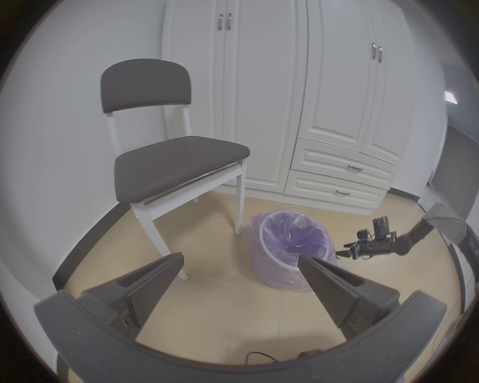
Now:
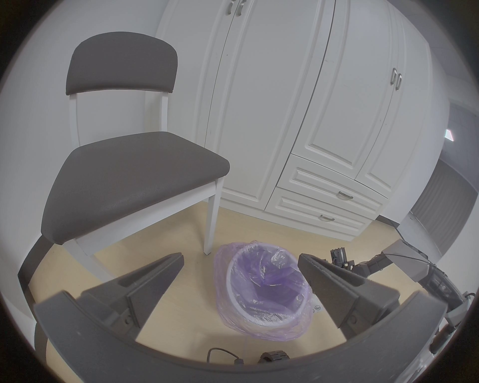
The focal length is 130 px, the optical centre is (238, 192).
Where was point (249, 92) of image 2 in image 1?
[253, 93]
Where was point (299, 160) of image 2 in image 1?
[306, 142]
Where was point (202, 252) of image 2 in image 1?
[234, 233]
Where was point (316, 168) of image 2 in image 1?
[323, 147]
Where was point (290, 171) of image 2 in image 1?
[300, 153]
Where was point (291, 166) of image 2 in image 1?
[300, 149]
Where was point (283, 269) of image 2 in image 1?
[305, 229]
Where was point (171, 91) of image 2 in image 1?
[189, 103]
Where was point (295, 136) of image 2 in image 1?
[298, 122]
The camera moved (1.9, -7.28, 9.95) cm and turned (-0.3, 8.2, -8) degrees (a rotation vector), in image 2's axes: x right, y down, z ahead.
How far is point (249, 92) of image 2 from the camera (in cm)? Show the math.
Same point in image 1: (253, 93)
Lens distortion: too large to triangulate
Depth: about 44.8 cm
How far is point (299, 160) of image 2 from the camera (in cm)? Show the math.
Same point in image 1: (306, 142)
Lens distortion: too large to triangulate
Depth: about 56.2 cm
